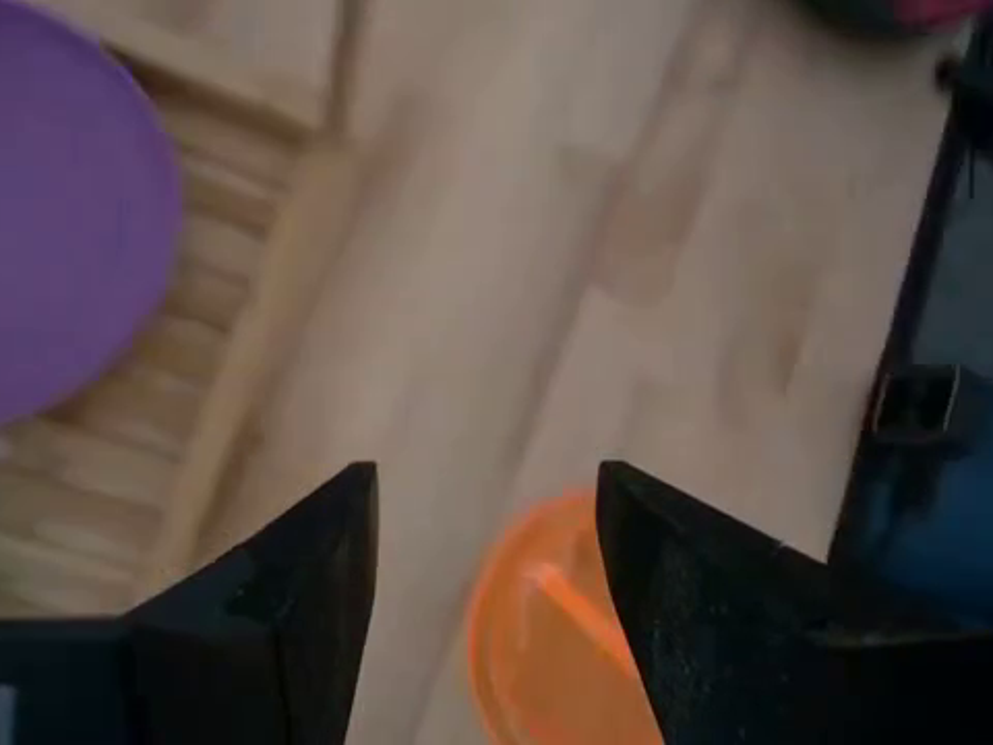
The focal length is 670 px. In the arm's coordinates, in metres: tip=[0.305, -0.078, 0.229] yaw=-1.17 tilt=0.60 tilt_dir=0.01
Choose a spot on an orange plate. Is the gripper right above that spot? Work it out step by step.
Orange plate: pixel (545, 619)
Spot straight below the gripper: (338, 508)
Offset right in the picture: about 0.112 m
Offset up in the picture: about -0.059 m
Picture right, in the arm's axes = (cos(yaw), sin(yaw)) = (cos(-1.17), sin(-1.17)) = (0.390, -0.921)
Picture up, in the arm's axes = (-sin(yaw), cos(yaw)) = (0.921, 0.390)
Move = offset right * picture right + offset up * picture up = 0.112 * (0.390, -0.921) + (-0.059) * (0.921, 0.390) = (-0.011, -0.126) m
Target = tip + move = (0.305, -0.078) + (-0.011, -0.126) = (0.294, -0.204) m
Distance to move = sqrt((-0.011)^2 + (-0.126)^2) = 0.126 m
Lined up (within 0.02 m)? 0.126 >= 0.02, so no
